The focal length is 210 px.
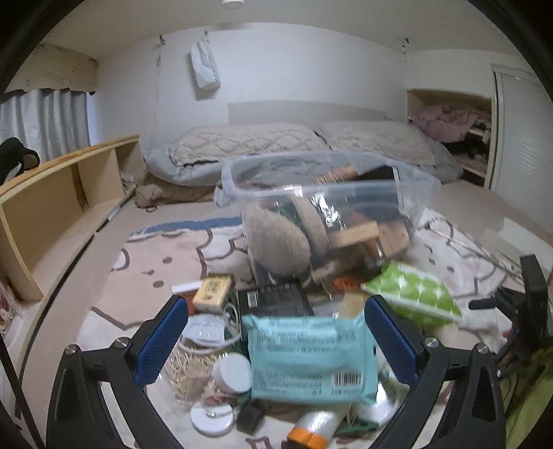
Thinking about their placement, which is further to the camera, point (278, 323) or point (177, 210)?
point (177, 210)

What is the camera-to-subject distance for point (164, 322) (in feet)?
0.268

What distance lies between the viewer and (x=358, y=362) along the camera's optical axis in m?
0.160

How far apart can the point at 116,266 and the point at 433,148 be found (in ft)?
5.159

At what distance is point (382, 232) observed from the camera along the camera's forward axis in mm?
367

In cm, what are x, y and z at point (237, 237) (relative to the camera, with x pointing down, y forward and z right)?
(0.2, 53.7, -9.4)

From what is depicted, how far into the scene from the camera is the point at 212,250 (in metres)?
0.488

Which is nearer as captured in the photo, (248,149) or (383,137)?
(248,149)

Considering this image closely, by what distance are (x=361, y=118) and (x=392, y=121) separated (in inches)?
9.56

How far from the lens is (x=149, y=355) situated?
64mm

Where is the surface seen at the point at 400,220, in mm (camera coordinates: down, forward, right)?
(-31, 371, 252)

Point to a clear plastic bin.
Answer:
[324, 193]

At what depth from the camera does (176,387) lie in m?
0.189

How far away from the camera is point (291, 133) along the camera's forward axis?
86.1 centimetres

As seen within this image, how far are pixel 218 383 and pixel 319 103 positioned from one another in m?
1.435

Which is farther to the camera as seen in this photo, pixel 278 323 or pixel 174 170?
pixel 174 170

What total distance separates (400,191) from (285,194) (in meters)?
0.175

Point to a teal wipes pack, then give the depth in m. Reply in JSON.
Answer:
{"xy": [307, 359], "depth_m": 0.180}

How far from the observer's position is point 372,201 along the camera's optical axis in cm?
35.4
